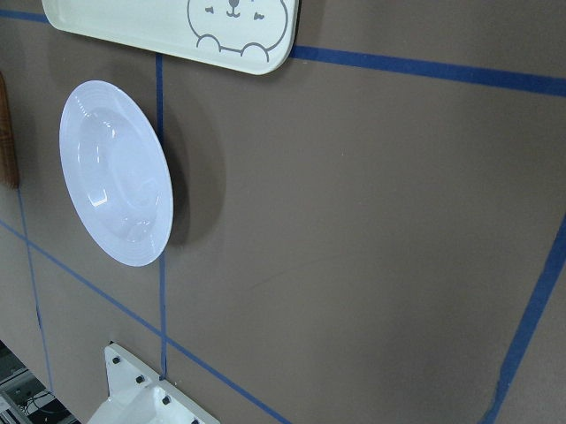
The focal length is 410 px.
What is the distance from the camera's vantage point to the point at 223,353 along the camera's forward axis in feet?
1.67

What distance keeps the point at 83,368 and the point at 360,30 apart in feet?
2.62

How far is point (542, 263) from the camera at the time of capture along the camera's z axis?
0.887 ft

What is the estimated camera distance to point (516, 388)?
30.4 cm

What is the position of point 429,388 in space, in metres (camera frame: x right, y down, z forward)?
(0.125, 0.152, 0.348)

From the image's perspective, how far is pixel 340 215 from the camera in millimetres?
353

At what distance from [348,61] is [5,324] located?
110.1 centimetres

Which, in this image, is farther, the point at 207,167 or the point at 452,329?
the point at 207,167

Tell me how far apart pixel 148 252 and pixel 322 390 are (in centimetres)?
25.1

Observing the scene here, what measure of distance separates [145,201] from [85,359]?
0.45 m

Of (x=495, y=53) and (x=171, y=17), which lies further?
(x=171, y=17)

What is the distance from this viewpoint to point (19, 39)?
0.59 metres

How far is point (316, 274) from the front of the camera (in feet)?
1.27

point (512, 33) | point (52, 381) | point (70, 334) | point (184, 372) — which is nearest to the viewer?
point (512, 33)

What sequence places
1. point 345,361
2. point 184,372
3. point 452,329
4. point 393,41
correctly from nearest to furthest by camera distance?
point 393,41, point 452,329, point 345,361, point 184,372

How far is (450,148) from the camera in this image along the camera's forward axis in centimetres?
28.4

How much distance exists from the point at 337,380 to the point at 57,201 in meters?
0.52

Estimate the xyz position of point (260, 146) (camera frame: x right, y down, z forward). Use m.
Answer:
(-0.021, -0.061, 0.383)

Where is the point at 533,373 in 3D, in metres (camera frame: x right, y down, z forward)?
(0.181, 0.117, 0.293)

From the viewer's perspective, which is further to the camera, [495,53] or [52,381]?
[52,381]

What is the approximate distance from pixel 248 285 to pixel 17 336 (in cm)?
84.1

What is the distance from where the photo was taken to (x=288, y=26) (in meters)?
0.33

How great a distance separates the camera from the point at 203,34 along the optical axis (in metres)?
0.38
